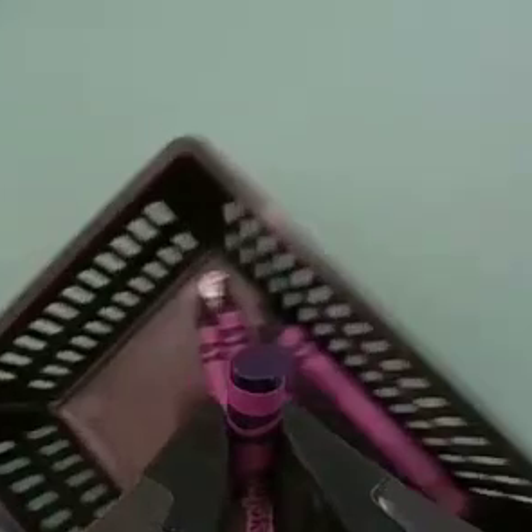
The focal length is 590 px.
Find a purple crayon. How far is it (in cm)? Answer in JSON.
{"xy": [404, 453], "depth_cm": 17.5}
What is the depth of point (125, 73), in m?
0.20
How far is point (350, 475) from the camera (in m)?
0.08
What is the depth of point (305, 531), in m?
0.08
